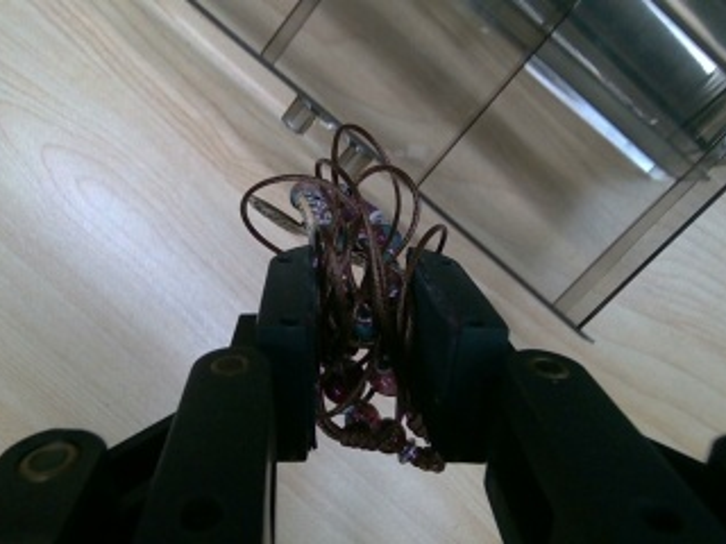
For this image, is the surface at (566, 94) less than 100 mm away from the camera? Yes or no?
no

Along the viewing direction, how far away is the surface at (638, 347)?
235 mm

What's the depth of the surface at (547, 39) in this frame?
217 mm

